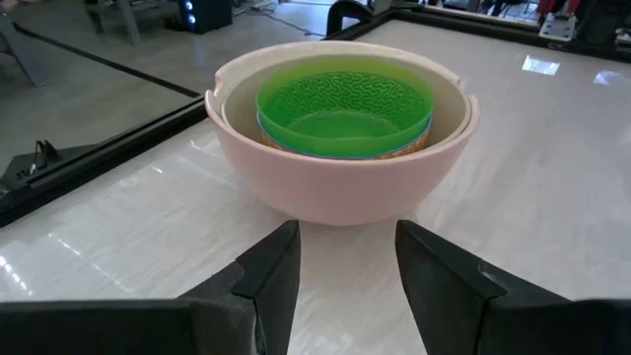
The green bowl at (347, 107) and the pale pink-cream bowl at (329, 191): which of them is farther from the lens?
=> green bowl
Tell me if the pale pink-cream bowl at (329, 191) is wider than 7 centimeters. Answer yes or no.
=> Yes
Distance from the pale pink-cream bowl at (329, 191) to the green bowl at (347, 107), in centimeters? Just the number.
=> 13.4
